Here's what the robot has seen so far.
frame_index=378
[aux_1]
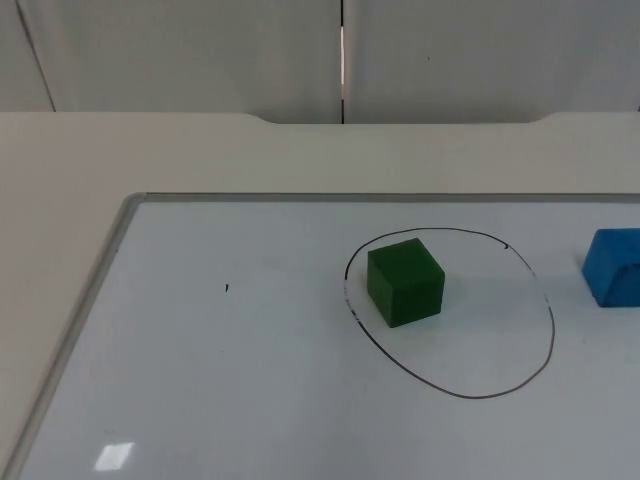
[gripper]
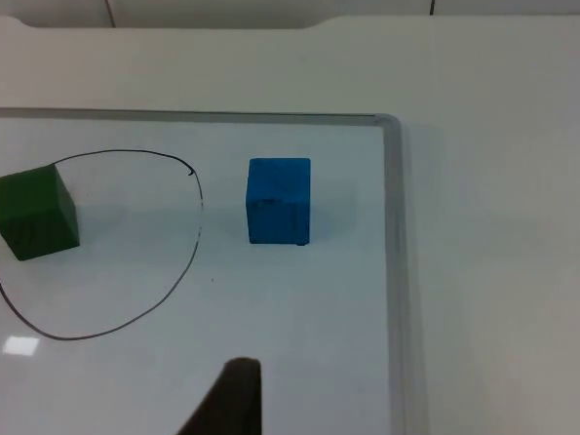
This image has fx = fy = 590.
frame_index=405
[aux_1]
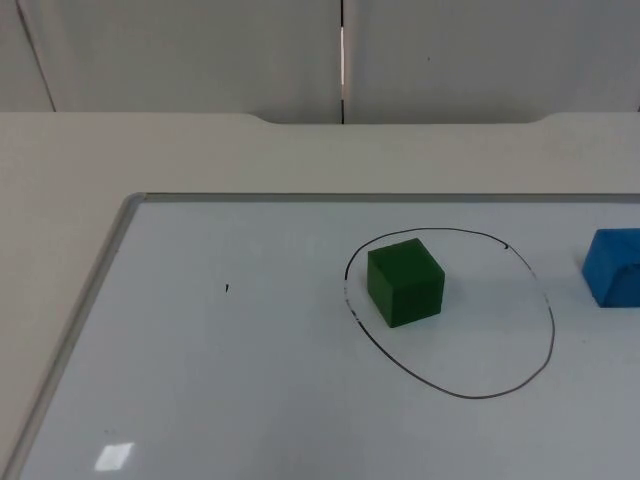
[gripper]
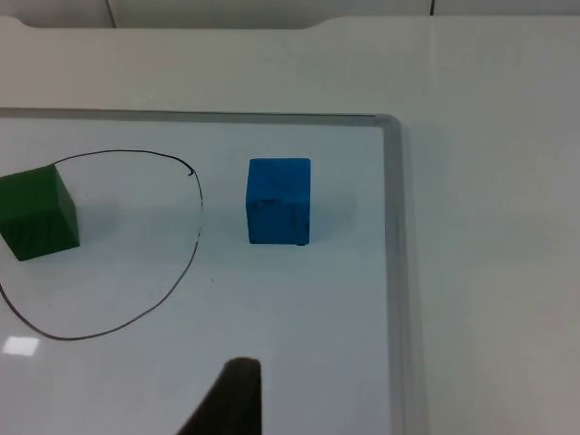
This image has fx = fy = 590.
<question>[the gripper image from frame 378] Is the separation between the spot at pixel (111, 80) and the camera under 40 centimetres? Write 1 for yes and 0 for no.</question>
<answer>0</answer>
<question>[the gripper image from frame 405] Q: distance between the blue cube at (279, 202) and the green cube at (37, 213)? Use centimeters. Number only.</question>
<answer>18.2</answer>
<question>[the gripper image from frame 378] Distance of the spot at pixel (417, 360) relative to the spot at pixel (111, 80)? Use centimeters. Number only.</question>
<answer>44.8</answer>
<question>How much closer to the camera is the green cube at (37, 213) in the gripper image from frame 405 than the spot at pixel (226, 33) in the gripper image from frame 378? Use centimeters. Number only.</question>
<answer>26.4</answer>
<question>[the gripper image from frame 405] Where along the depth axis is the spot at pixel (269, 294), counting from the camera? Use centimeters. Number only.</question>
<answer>45.2</answer>
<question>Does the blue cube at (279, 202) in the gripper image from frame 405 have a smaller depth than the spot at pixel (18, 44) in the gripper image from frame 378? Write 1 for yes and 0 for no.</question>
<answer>1</answer>
